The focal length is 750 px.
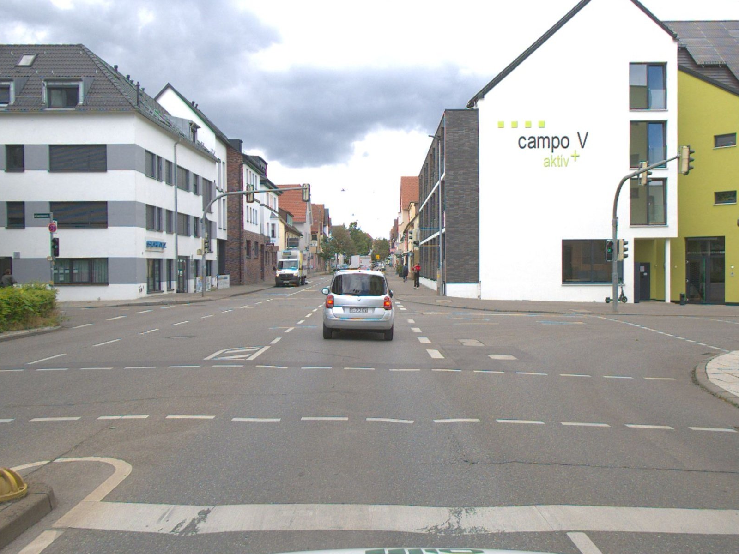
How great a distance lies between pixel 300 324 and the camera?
2195cm

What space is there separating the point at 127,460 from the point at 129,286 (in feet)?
111

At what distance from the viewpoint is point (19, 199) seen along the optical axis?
3795 centimetres

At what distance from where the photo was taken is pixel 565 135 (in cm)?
3889

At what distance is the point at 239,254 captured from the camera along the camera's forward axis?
201 feet

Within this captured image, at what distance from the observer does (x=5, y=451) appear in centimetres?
679

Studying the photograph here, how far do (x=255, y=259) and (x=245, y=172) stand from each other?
7.78 m

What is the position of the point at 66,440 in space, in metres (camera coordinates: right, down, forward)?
(-2.87, 1.47, 7.13)

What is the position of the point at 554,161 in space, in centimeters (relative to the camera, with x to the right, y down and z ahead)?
(973, -579, 3900)

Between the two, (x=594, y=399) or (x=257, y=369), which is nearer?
(x=594, y=399)

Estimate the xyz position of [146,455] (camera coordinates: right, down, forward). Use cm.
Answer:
(-190, 146, 643)

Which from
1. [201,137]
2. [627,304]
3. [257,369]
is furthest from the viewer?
[201,137]

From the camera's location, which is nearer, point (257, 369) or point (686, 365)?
point (257, 369)

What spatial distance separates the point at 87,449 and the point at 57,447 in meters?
0.44

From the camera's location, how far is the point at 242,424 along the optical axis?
7757mm

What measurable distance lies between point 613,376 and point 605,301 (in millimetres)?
26781

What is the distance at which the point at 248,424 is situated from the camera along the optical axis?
25.5 ft

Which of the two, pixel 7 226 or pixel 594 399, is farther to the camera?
pixel 7 226

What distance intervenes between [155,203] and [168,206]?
2.65 m

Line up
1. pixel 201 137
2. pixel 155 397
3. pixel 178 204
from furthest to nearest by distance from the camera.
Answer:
pixel 201 137 → pixel 178 204 → pixel 155 397

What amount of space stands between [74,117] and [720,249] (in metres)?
34.7

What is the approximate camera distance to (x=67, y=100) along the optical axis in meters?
38.8

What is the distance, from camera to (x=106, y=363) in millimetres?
13365
